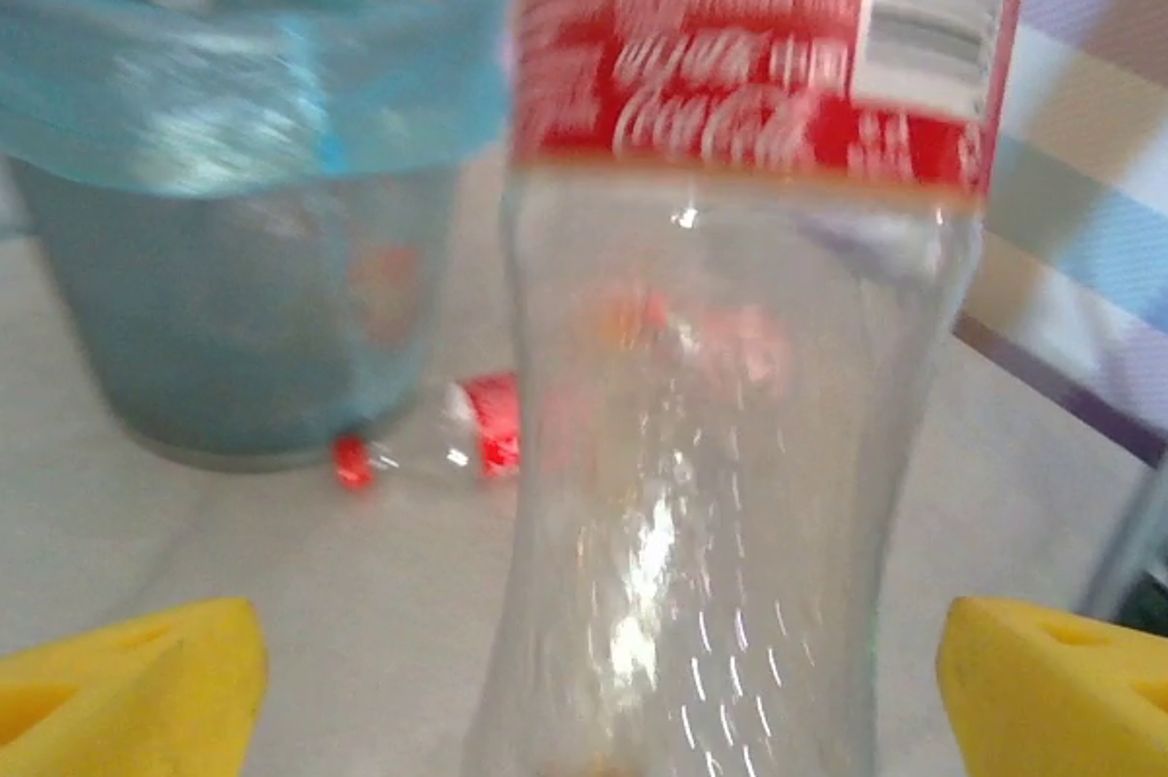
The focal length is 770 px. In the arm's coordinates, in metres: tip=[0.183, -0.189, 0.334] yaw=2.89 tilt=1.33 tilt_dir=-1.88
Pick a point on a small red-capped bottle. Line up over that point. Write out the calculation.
Small red-capped bottle: pixel (442, 449)
Going straight down, the gripper lands: below the picture
Offset right in the picture ≈ -0.037 m
Offset up in the picture ≈ 0.296 m
Picture right, in the arm's axes = (cos(yaw), sin(yaw)) = (cos(2.89), sin(2.89)) = (-0.969, 0.249)
Picture up, in the arm's axes = (-sin(yaw), cos(yaw)) = (-0.249, -0.969)
Move = offset right × picture right + offset up × picture up = -0.037 × (-0.969, 0.249) + 0.296 × (-0.249, -0.969) = (-0.038, -0.296) m
Goal = tip + move = (0.183, -0.189) + (-0.038, -0.296) = (0.145, -0.485) m
Distance to move = √((-0.038)² + (-0.296)²) = 0.298 m
Lined up to begin with (within 0.02 m)? 0.298 ≥ 0.02, so no
